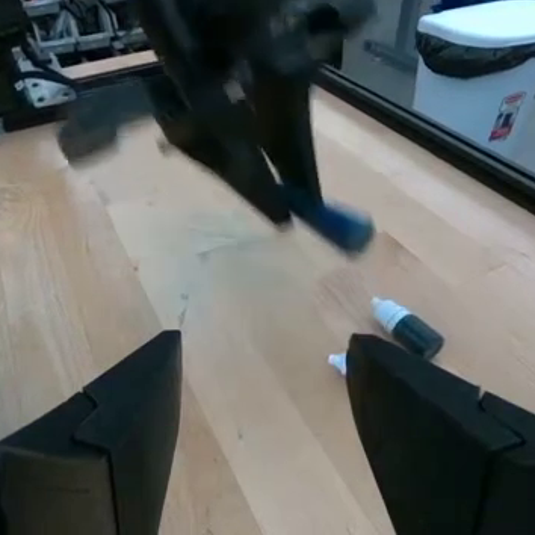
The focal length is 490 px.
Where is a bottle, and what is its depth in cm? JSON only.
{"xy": [422, 340], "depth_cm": 27.8}
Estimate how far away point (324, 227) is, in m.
0.244
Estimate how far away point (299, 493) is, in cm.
23.2
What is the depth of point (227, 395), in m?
0.276
